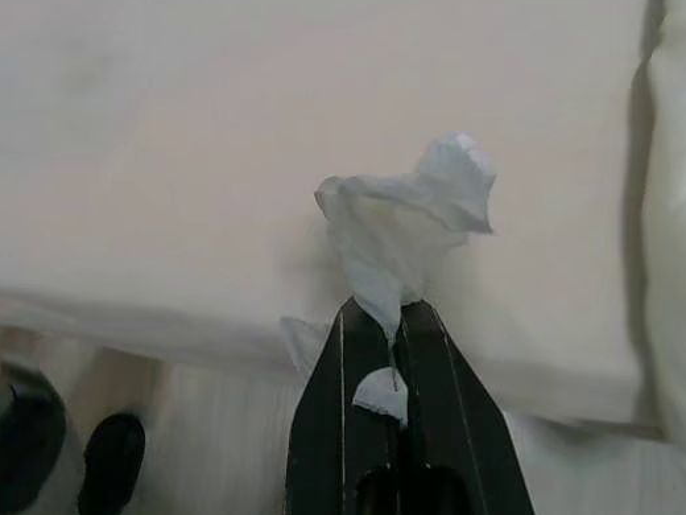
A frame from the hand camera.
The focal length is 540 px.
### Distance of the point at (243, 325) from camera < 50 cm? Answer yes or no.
Yes

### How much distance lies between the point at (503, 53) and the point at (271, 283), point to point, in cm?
Somewhere around 12.9 cm.

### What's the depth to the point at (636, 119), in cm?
It's 19.8 cm away.

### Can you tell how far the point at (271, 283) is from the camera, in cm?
The depth is 20.6 cm.

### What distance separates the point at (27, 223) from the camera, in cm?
The point at (27, 223) sits about 22.3 cm away.

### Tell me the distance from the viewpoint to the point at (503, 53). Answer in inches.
That's 8.2 in.

